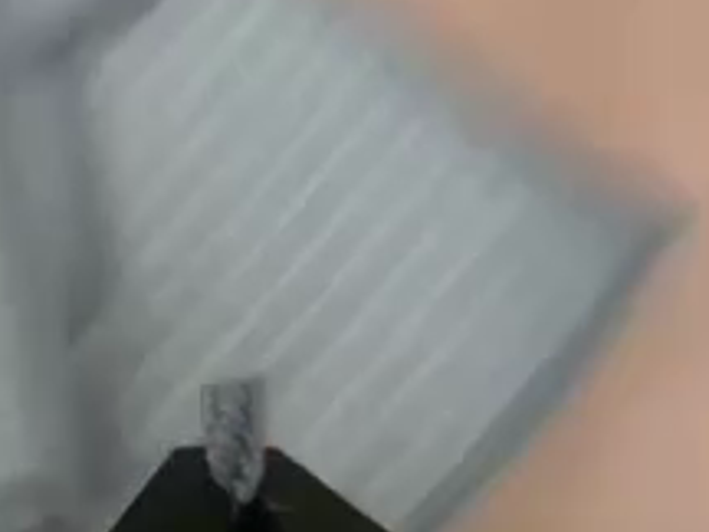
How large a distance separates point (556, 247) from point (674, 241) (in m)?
0.020

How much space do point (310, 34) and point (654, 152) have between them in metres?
0.061

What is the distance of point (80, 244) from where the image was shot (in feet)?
0.571

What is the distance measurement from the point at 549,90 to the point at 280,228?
0.170ft

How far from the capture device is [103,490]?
166mm

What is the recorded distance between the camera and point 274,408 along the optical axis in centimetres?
17.3

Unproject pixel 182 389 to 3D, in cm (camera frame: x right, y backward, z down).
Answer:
(-2.8, -17.2, 2.0)

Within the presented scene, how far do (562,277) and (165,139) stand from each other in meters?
0.070

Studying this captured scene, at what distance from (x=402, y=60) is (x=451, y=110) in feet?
0.039

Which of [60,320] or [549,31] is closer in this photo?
[60,320]

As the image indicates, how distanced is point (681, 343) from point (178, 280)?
0.083 metres

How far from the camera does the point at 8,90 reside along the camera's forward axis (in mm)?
178

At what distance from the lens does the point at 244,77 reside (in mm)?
185

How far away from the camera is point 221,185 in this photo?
7.10 inches

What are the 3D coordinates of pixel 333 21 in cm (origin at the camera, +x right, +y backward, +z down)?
(-0.5, -19.0, -4.2)

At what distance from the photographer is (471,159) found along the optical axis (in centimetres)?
18.8

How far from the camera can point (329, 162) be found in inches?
7.25

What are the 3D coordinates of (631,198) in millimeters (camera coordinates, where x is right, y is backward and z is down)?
(45, -191, -11)

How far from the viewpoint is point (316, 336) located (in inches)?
6.99
